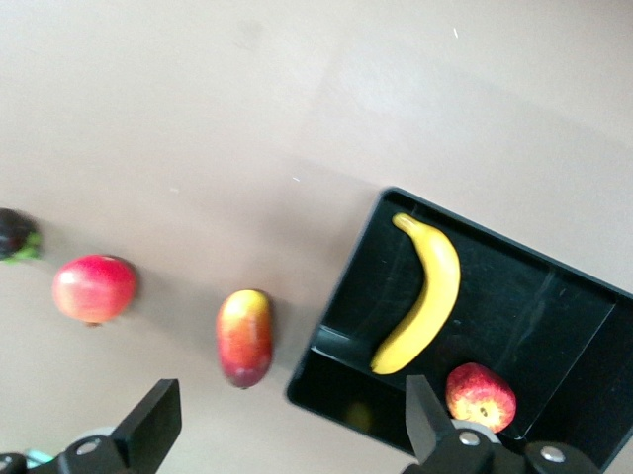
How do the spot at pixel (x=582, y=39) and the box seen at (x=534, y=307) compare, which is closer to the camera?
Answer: spot at pixel (x=582, y=39)
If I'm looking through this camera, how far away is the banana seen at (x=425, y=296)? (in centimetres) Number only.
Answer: 42.3
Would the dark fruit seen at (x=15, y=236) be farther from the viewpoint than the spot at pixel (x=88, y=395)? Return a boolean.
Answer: false
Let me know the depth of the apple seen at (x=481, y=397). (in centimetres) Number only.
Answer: 43.0
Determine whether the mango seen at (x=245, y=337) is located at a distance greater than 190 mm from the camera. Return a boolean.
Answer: true
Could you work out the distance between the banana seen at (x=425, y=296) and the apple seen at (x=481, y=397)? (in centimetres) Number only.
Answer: 13.3
